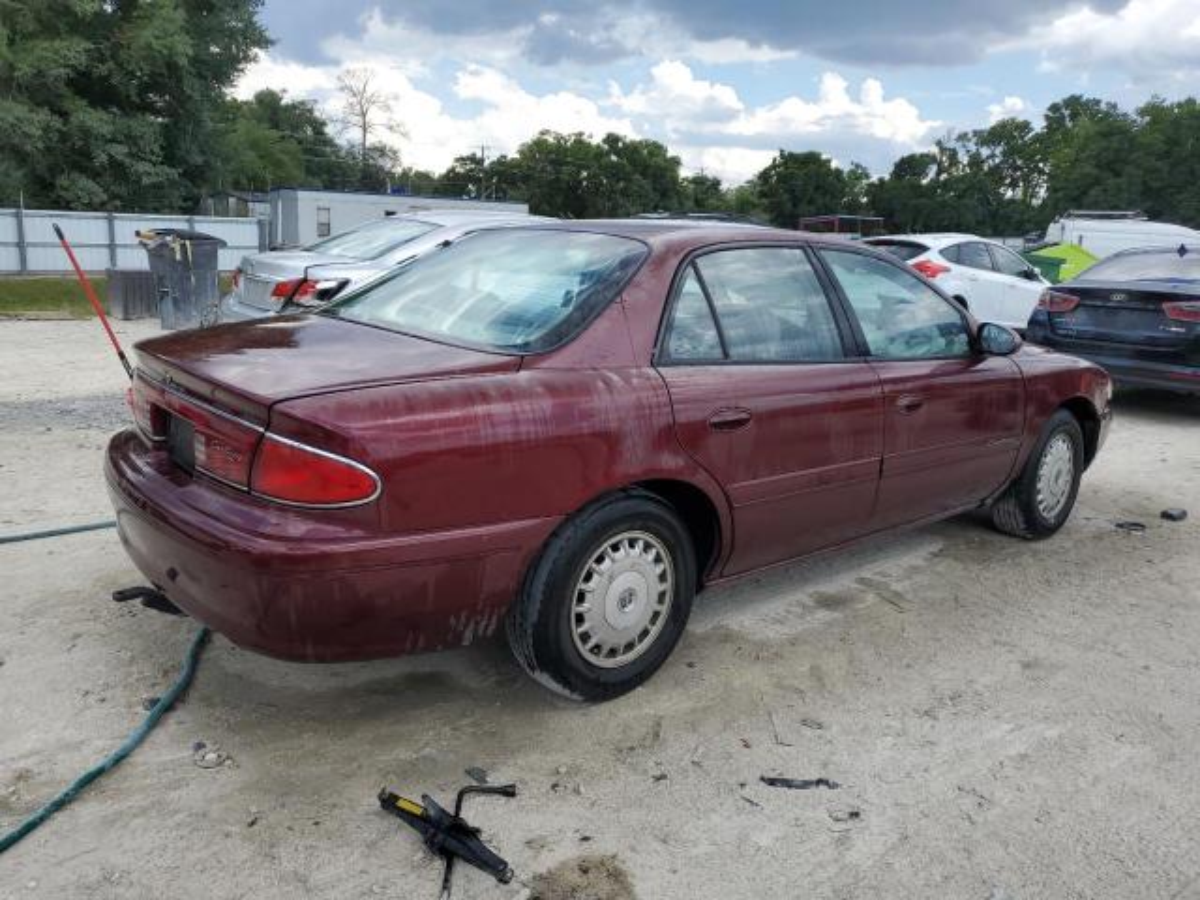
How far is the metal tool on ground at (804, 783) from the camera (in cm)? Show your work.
Edge pixels: (760, 781), (839, 784)
Actual size ≈ 23.5 cm
Size in pixels = √((839 − 760)² + (784 − 781)²) = 79 px
Focal length ≈ 1000 px
Depth = focal length × actual size ÷ size in pixels = 1000 × 23.5 ÷ 79 = 297.5 cm
